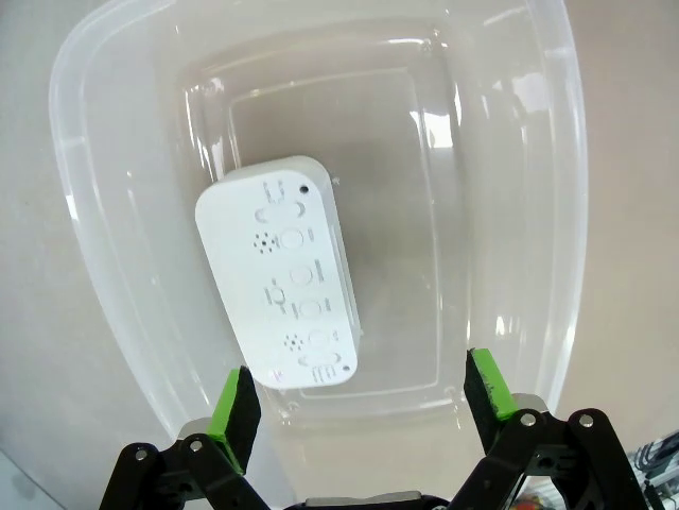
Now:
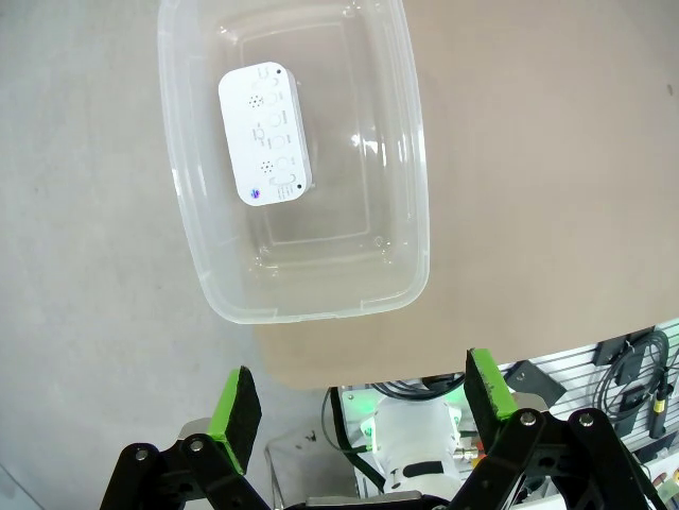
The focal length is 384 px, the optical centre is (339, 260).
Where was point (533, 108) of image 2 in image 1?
[666, 211]
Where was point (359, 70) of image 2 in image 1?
[437, 157]
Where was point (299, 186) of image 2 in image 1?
[346, 368]
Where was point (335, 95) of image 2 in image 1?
[398, 198]
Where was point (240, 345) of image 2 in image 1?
hidden
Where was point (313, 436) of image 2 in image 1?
hidden
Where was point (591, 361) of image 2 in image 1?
hidden
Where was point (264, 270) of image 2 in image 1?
[293, 426]
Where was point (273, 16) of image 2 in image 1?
[285, 56]
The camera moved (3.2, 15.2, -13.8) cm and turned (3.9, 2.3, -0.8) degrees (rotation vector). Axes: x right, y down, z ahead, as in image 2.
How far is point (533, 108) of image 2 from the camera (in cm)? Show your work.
Match in image 1: (666, 211)
Lens distortion: too large to triangulate
Estimated depth ≈ 37.4 cm
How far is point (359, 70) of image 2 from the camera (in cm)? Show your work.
Match in image 1: (437, 157)
Lens distortion: too large to triangulate
Estimated depth ≈ 37.2 cm
